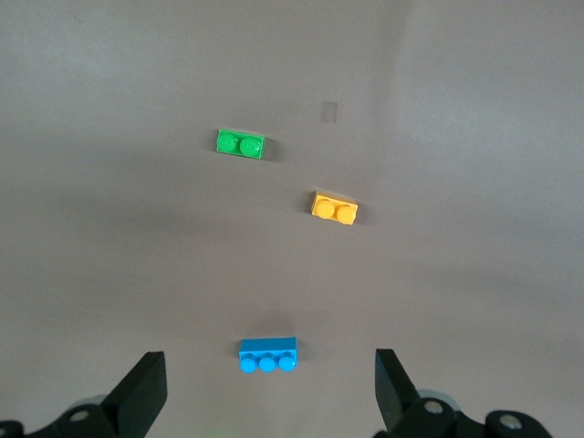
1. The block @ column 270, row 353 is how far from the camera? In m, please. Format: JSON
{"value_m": 0.581}
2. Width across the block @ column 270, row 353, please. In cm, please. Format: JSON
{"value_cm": 5.6}
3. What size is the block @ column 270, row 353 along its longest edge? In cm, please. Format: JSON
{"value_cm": 9.4}
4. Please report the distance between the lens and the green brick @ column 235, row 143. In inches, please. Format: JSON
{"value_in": 19.2}
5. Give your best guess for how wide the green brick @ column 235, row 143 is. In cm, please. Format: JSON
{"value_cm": 3.3}
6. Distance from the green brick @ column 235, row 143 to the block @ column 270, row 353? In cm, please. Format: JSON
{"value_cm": 34.0}
